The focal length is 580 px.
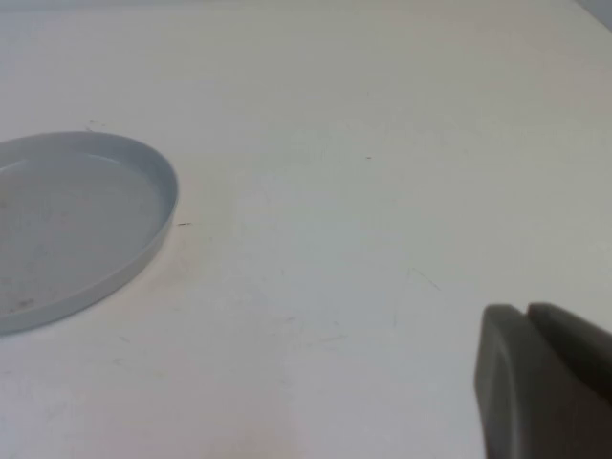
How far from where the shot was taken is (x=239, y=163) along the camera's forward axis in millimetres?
440

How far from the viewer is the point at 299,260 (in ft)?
1.16

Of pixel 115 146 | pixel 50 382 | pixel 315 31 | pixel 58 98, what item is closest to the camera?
pixel 50 382

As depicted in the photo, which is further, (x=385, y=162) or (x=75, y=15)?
(x=75, y=15)

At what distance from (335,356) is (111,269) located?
0.15 meters

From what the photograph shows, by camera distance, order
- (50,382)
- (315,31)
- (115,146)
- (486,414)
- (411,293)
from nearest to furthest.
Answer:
1. (486,414)
2. (50,382)
3. (411,293)
4. (115,146)
5. (315,31)

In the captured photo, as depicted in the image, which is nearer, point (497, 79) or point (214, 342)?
point (214, 342)

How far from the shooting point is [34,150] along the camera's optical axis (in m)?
0.43

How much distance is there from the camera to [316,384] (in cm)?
28.5

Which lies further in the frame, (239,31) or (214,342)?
(239,31)

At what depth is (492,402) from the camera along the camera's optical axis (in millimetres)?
111

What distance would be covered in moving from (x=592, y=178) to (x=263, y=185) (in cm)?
23.7

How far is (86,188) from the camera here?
1.342ft

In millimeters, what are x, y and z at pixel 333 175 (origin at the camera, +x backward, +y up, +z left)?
(-427, 49, -21)

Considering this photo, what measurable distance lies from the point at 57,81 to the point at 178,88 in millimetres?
116

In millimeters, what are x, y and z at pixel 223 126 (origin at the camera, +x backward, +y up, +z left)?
(-483, 96, 67)

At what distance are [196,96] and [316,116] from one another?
4.51 inches

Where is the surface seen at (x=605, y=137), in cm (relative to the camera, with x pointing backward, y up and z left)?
(-46.6, 8.3, -24.0)

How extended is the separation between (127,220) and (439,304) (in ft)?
0.67

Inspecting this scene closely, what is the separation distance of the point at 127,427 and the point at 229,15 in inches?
21.42

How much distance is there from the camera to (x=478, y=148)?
0.45 metres

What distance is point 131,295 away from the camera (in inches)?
13.12

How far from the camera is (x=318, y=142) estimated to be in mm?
463
